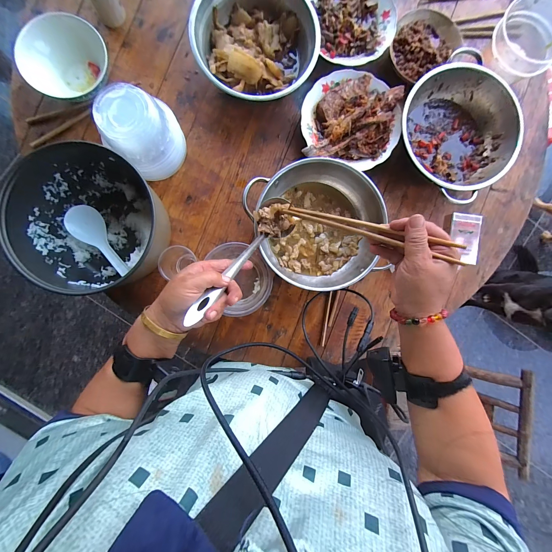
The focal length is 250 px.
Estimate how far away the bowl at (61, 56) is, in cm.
46.8
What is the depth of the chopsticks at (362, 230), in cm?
31.9
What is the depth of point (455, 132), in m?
0.48
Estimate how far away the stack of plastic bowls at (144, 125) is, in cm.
46.4
